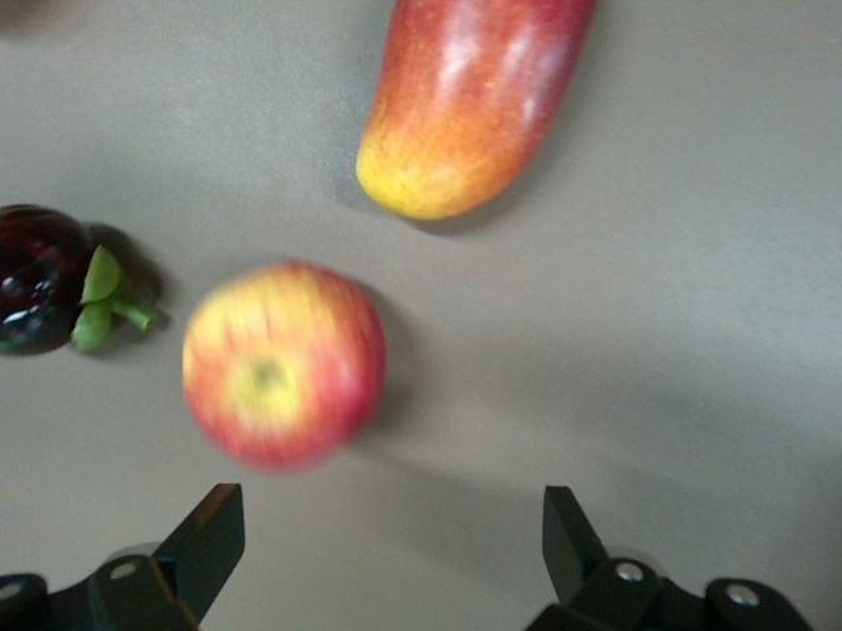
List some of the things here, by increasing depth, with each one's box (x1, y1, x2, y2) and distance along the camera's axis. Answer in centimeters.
- red yellow apple: [357, 0, 596, 220]; 16.1 cm
- red yellow apple: [183, 262, 387, 469]; 16.6 cm

